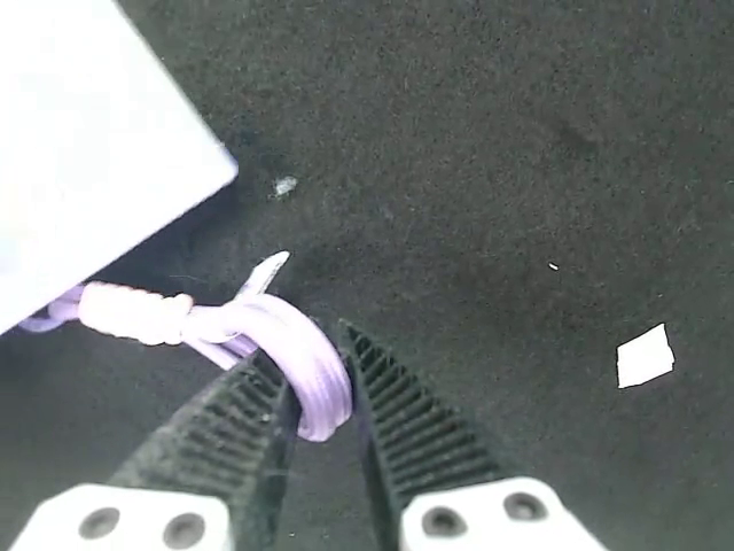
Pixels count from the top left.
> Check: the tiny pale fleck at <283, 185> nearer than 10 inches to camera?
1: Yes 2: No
1
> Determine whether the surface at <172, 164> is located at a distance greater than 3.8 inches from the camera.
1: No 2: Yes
2
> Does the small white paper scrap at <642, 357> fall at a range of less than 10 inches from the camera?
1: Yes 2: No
1
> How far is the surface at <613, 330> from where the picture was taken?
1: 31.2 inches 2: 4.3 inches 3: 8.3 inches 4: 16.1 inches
3
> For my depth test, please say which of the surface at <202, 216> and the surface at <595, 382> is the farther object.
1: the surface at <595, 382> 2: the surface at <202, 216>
1
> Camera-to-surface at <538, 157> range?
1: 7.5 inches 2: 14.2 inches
1
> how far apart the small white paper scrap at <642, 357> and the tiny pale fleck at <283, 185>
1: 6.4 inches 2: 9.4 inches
1
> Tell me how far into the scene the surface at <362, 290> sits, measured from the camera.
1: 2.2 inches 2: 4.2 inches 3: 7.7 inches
3
